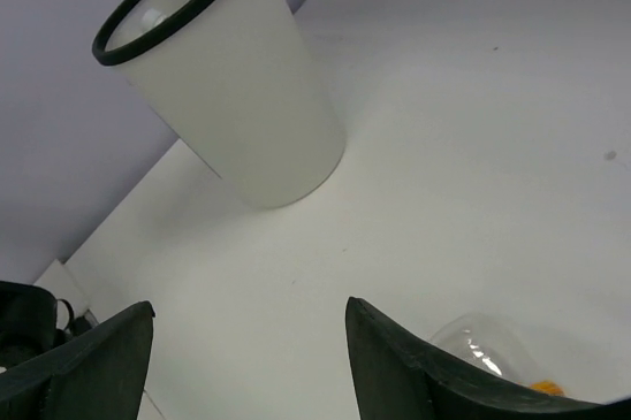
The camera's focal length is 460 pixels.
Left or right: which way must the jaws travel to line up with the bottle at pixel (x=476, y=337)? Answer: Right.
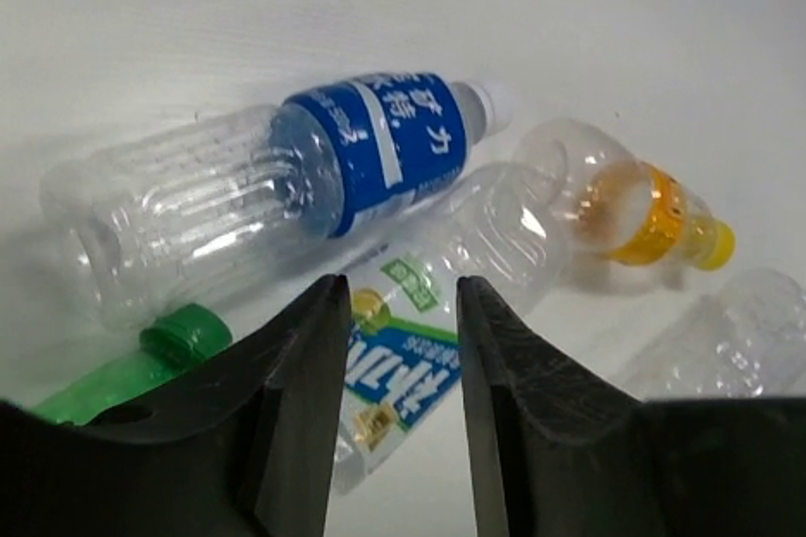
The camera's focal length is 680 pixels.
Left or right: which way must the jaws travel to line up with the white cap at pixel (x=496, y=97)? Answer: Right.
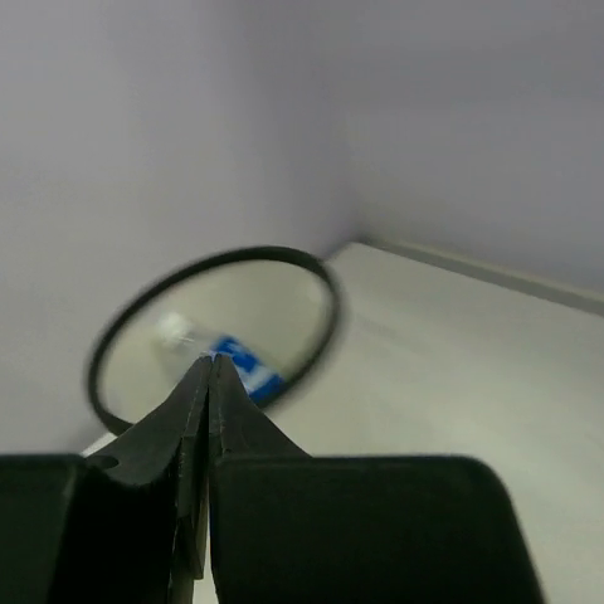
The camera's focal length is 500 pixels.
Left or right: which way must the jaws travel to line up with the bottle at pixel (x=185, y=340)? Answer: Left.
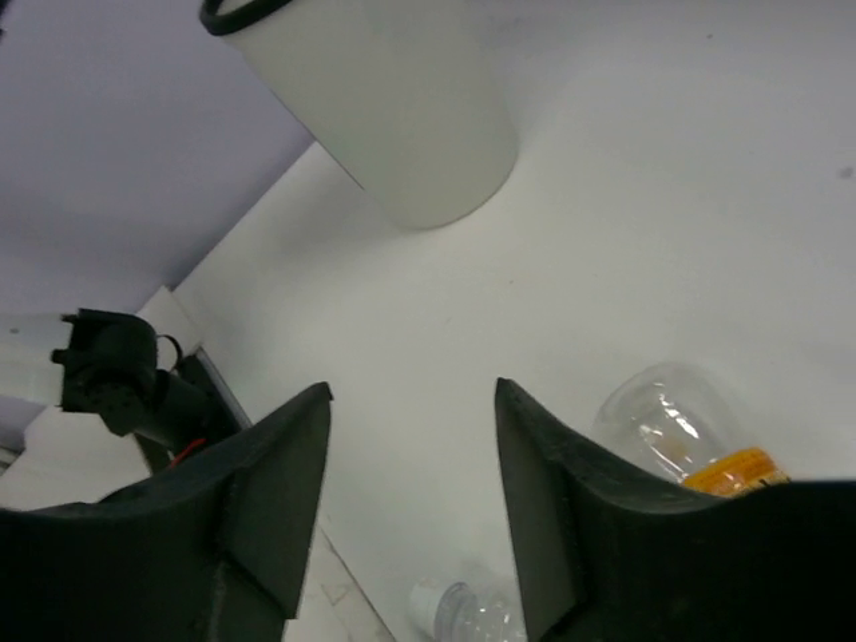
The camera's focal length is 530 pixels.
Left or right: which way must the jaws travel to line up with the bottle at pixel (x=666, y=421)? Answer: Right.
